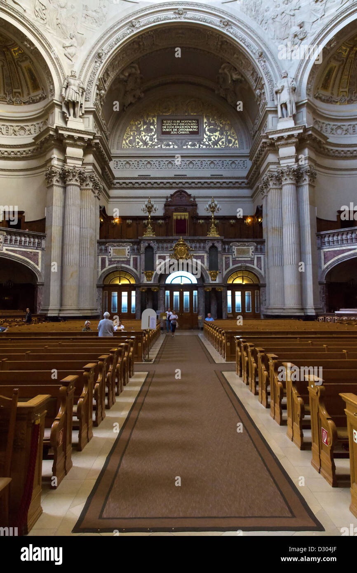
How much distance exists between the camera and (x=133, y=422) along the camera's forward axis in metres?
4.94

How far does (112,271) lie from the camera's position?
2183 centimetres

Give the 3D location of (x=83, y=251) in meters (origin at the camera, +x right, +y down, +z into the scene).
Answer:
(-5.35, -1.97, 19.45)

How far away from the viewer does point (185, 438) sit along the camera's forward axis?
4.34 m

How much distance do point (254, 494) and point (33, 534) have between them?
5.97 feet

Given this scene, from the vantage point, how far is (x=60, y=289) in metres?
18.7

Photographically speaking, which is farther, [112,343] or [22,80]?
[22,80]

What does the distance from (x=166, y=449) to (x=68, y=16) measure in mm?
23677

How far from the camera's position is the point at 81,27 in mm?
19672

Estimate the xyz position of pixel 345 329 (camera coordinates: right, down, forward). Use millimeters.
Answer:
(5071, 1298, 10469)

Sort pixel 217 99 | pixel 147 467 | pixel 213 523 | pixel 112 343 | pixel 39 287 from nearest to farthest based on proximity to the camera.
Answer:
pixel 213 523 → pixel 147 467 → pixel 112 343 → pixel 39 287 → pixel 217 99

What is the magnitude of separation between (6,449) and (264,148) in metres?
20.9

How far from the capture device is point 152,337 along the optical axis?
1372cm

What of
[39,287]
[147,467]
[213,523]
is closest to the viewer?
[213,523]

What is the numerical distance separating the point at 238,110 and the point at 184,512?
2827cm

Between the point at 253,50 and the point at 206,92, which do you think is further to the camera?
the point at 206,92

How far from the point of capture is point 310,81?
1955 cm

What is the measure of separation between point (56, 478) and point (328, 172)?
23153 millimetres

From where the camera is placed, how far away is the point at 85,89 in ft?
63.4

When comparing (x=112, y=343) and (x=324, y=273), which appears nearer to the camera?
(x=112, y=343)

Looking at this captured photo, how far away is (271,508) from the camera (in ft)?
9.29

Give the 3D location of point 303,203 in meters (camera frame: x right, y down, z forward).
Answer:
(6.96, -4.63, 19.20)

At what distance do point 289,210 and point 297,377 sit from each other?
53.0 ft
